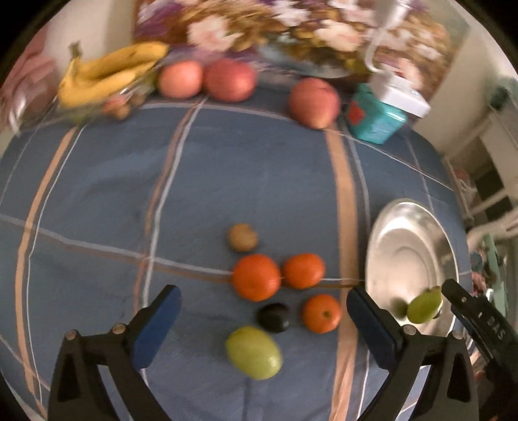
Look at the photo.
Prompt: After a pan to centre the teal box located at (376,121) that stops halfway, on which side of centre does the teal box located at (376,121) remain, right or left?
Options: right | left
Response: right

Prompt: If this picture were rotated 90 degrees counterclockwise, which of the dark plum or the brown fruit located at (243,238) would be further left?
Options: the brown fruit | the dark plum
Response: the brown fruit

